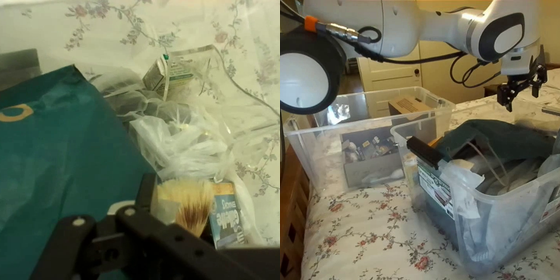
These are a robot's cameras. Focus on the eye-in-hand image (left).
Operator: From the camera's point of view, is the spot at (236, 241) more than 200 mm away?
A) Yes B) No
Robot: A) Yes
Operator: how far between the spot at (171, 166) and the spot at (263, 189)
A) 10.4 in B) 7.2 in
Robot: A) 10.4 in
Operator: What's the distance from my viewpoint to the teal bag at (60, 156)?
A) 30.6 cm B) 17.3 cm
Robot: B) 17.3 cm
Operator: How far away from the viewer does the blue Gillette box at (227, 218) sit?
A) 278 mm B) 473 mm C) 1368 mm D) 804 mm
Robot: A) 278 mm
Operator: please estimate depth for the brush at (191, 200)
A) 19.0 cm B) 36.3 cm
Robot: A) 19.0 cm
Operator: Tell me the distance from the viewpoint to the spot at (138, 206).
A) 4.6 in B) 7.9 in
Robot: A) 4.6 in
